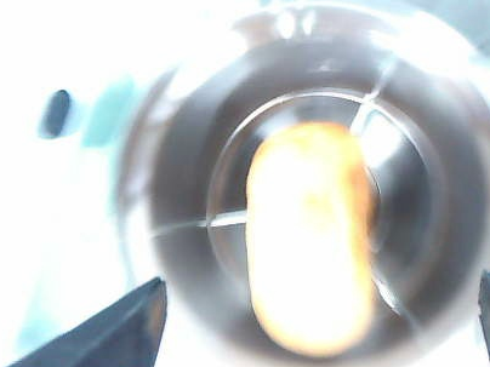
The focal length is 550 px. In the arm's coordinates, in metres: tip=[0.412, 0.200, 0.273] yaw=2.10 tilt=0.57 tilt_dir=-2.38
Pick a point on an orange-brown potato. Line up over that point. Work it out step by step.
Orange-brown potato: at (307, 235)
Going straight down, the gripper lands at: (358, 280)
Error right in the picture: about -0.020 m
Error up in the picture: about 0.017 m
Picture right, in the arm's axes = (cos(yaw), sin(yaw)) = (cos(2.10), sin(2.10)) = (-0.505, 0.863)
Picture up, in the arm's axes = (-sin(yaw), cos(yaw)) = (-0.863, -0.505)
Move = error right * picture right + error up * picture up = -0.020 * (-0.505, 0.863) + 0.017 * (-0.863, -0.505) = (-0.005, -0.026) m
Goal = tip + move = (0.412, 0.200) + (-0.005, -0.026) = (0.407, 0.174) m
Length of the move = sqrt((-0.005)^2 + (-0.026)^2) = 0.026 m
Already lined up (within 0.02 m)? 0.026 >= 0.02, so no
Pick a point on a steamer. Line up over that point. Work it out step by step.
Steamer: at (166, 201)
Going straight down, the gripper lands at: (358, 280)
Error right in the picture: about -0.083 m
Error up in the picture: about 0.032 m
Picture right, in the arm's axes = (cos(yaw), sin(yaw)) = (cos(2.10), sin(2.10)) = (-0.505, 0.863)
Picture up, in the arm's axes = (-sin(yaw), cos(yaw)) = (-0.863, -0.505)
Move = error right * picture right + error up * picture up = -0.083 * (-0.505, 0.863) + 0.032 * (-0.863, -0.505) = (0.014, -0.088) m
Goal = tip + move = (0.412, 0.200) + (0.014, -0.088) = (0.426, 0.112) m
Length of the move = sqrt(0.014^2 + (-0.088)^2) = 0.089 m
Already lined up (within 0.02 m)? 0.089 >= 0.02, so no
